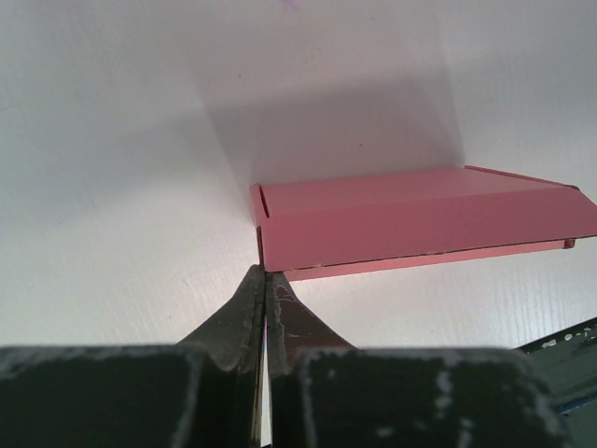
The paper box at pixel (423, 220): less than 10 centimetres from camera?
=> No.
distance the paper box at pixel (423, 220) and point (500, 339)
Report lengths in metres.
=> 0.189 metres.
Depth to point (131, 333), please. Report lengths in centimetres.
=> 23.2 centimetres.
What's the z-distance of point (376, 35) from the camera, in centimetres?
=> 21.6 centimetres.
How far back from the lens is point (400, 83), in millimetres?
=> 225 millimetres.
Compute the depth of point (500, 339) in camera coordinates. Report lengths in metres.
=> 0.288 metres.
